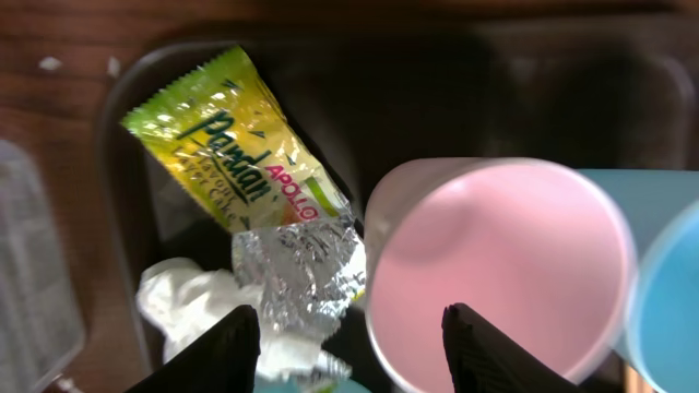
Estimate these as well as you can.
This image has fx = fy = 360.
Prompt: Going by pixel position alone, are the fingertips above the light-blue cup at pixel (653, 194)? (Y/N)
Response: N

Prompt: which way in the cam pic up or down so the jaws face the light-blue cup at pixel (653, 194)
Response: up

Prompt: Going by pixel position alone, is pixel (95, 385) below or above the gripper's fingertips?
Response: below

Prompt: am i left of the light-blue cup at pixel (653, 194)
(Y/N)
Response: Y

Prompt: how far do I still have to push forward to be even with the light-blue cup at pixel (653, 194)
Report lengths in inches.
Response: 1.4 inches

